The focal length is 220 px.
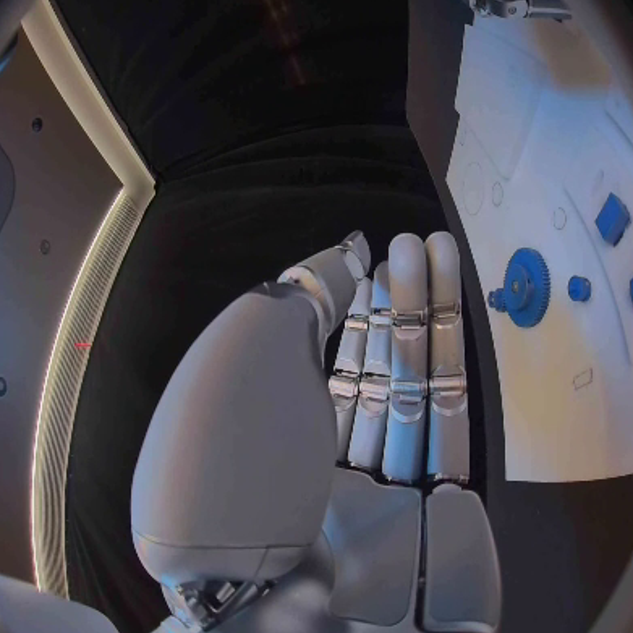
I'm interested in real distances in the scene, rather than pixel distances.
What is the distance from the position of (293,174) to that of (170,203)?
34.48 inches

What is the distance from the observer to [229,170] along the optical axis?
1015 millimetres

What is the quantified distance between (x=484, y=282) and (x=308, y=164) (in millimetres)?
780

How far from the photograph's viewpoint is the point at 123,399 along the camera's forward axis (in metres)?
0.65

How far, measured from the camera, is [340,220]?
655 millimetres

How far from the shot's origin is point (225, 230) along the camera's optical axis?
808 mm

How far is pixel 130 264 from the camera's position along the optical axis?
39.76 inches

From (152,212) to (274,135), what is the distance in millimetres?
920

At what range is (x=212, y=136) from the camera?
1100mm

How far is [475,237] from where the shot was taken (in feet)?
0.86

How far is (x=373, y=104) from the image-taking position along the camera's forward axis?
0.80 m

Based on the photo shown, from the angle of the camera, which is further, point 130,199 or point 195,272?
point 130,199

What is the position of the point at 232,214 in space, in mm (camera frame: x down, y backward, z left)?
(-345, -838, 345)

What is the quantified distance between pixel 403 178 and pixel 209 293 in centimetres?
72.9

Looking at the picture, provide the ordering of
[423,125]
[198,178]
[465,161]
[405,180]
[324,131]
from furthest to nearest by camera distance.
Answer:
[198,178], [324,131], [405,180], [423,125], [465,161]

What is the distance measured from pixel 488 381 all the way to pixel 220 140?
1506 mm

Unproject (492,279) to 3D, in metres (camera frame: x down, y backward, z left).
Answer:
(-0.041, -0.222, -0.219)

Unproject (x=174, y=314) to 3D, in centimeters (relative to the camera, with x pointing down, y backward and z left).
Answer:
(-1.3, -71.9, 53.5)

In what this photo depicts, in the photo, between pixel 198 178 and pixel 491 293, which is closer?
pixel 491 293

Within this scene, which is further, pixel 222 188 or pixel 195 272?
pixel 222 188

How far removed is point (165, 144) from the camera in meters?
1.18

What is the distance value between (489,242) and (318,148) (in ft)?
2.72

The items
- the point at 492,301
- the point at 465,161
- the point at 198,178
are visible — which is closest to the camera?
the point at 492,301
